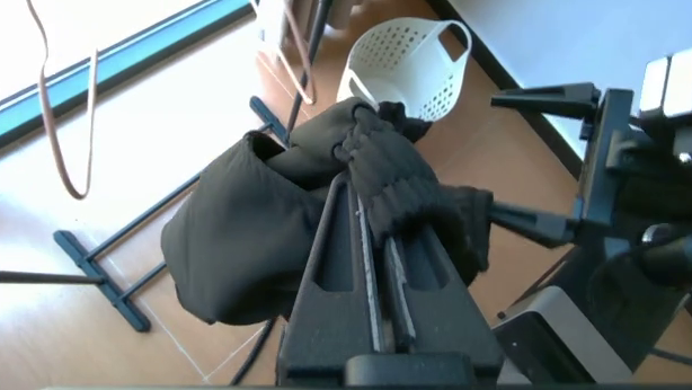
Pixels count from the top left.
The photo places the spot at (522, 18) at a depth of 1.42 m.
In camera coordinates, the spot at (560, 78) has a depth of 1.48 m.
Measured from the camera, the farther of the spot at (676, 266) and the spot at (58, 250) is the spot at (58, 250).
